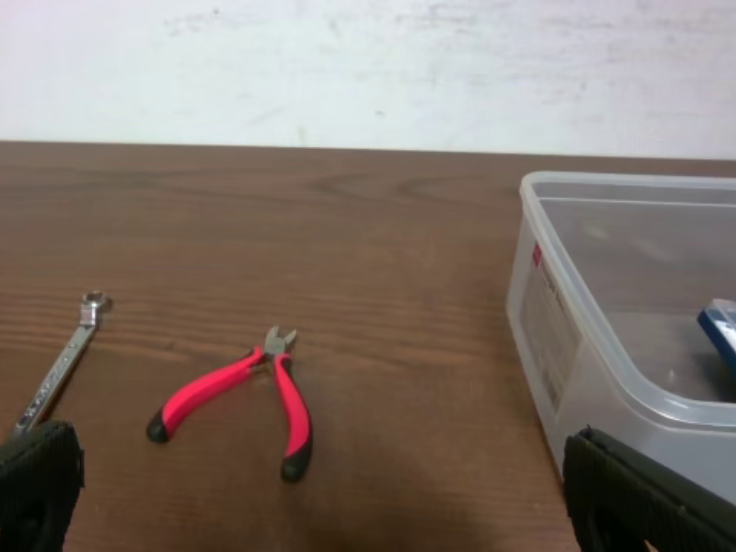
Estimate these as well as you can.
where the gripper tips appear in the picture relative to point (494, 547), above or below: above
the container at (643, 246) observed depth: 32.3 centimetres
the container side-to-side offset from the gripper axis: right: 20.8 centimetres
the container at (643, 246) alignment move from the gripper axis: right: 20.8 centimetres, down: 5.2 centimetres
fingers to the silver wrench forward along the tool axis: 22.9 centimetres
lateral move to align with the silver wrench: left: 15.7 centimetres
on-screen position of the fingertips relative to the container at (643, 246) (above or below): below
